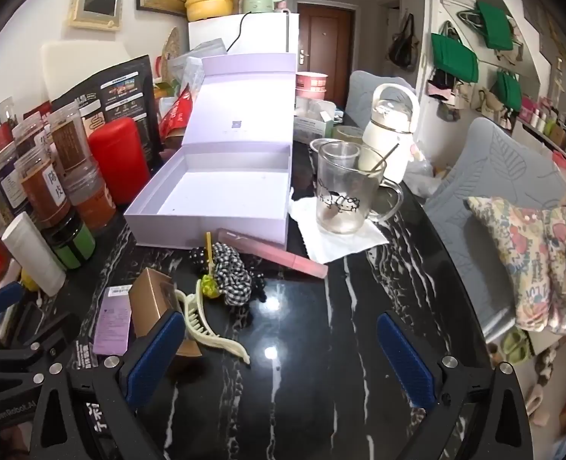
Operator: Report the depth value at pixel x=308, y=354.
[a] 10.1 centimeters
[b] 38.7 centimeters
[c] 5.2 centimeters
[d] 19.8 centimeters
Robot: d
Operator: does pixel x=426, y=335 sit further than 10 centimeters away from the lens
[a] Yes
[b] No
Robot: a
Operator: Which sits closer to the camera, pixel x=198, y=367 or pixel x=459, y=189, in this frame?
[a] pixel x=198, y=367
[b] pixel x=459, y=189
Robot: a
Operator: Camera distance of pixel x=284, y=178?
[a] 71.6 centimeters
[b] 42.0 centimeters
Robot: b
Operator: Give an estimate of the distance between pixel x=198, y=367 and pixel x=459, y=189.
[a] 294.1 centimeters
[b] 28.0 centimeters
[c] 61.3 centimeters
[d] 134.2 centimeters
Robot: c
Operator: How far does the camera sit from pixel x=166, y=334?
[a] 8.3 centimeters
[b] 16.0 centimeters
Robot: a
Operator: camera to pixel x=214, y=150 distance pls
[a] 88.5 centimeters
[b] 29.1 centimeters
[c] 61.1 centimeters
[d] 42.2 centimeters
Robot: d
